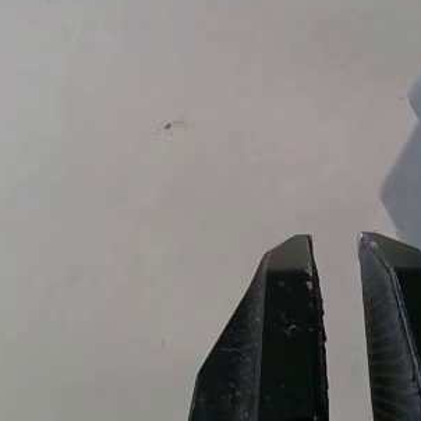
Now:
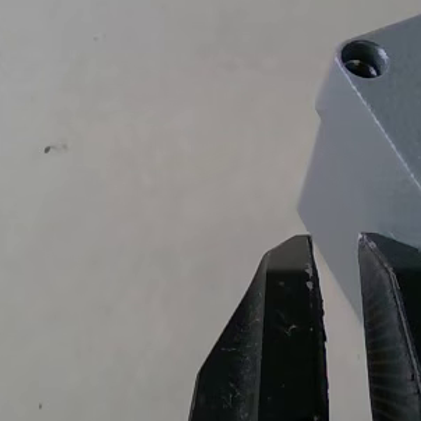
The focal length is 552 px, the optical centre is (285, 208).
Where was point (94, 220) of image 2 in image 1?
[209, 188]
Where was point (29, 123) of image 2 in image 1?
[154, 102]
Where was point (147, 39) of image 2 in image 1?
[253, 38]
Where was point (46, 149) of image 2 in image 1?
[168, 126]
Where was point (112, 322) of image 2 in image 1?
[225, 274]
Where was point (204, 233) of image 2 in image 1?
[303, 206]
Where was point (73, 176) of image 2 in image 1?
[191, 149]
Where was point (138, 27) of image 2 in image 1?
[245, 27]
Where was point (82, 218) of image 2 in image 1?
[200, 185]
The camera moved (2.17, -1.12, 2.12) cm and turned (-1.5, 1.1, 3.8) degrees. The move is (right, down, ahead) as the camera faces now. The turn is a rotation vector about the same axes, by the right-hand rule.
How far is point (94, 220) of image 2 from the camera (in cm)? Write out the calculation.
In image 1: (209, 188)
Lens distortion: small
With the camera's turn undone = (209, 188) rotated by (1.5, -1.1, -3.8) degrees = (196, 179)
Disparity in x = 196 - 94 = 102 px
Pixels from centre = 196 - 285 = -89 px
Depth = (focal length · move right - pixels from centre · move ahead) / disparity = (552 · 2.17 - (-89) · 2.12) / 102 = (1197.84 - (-188.68)) / 102 = 1386.52 / 102 = 13.6 cm
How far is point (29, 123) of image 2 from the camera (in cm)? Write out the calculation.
In image 1: (154, 102)
Lens distortion: small
With the camera's turn undone = (154, 102) rotated by (1.5, -1.1, -3.8) degrees = (135, 96)
Disparity in x = 135 - 29 = 106 px
Pixels from centre = 135 - 285 = -150 px
Depth = (focal length · move right - pixels from centre · move ahead) / disparity = (552 · 2.17 - (-150) · 2.12) / 106 = (1197.84 - (-318)) / 106 = 1515.84 / 106 = 14.3 cm
